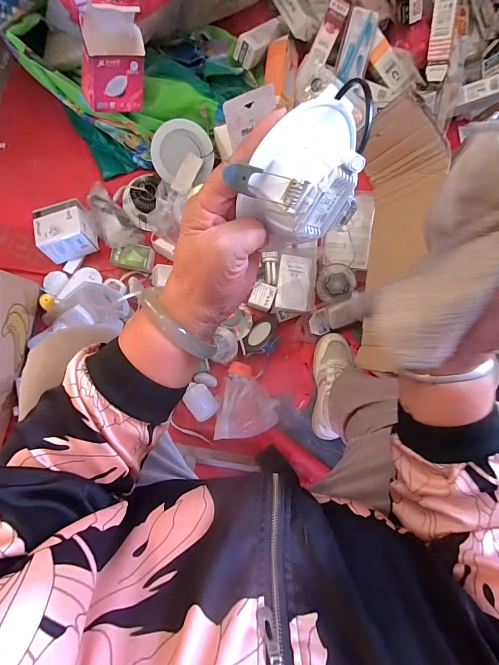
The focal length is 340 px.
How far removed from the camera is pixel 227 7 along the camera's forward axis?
0.796 meters

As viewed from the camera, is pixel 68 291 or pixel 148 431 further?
pixel 68 291

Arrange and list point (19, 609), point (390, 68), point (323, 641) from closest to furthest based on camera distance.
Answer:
point (19, 609)
point (323, 641)
point (390, 68)

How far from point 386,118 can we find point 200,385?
1.966 feet

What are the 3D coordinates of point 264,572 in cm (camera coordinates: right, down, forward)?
(1.0, 15.2, 21.6)

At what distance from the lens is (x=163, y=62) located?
736mm

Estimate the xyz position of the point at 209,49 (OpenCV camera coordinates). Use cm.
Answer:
(-9.2, -65.2, 78.6)

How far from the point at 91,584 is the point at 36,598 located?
2.7 cm

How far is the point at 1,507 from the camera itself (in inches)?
8.56

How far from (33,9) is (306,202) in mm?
883

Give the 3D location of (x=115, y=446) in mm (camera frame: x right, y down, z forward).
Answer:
(-103, 88, 264)

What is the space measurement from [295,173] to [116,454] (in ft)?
0.797

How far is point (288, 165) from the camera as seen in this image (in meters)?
0.220

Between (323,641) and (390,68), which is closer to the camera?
(323,641)

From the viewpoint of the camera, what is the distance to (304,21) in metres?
0.786

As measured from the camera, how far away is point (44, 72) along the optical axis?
0.673m

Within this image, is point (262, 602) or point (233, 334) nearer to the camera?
point (262, 602)

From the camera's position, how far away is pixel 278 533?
0.243 metres

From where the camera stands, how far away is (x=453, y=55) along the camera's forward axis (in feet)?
2.735

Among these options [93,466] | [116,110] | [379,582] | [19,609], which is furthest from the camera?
[116,110]

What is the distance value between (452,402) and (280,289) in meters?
0.514

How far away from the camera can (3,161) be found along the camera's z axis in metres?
0.787

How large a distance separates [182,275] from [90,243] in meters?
0.597
